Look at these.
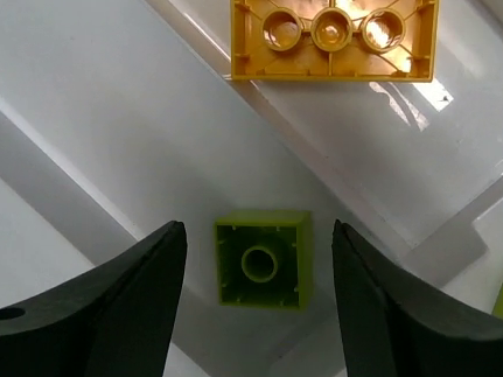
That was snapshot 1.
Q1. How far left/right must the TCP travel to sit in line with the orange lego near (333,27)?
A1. 0.9 inches to the right

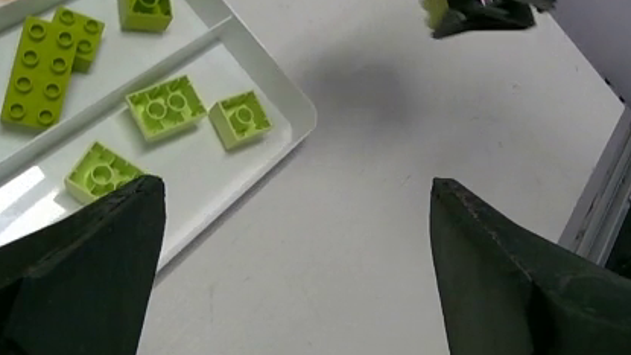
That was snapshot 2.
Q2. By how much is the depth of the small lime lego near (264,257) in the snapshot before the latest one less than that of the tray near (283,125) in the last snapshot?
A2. 11.7 inches

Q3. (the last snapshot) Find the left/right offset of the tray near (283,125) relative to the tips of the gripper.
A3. 0.8 inches to the left

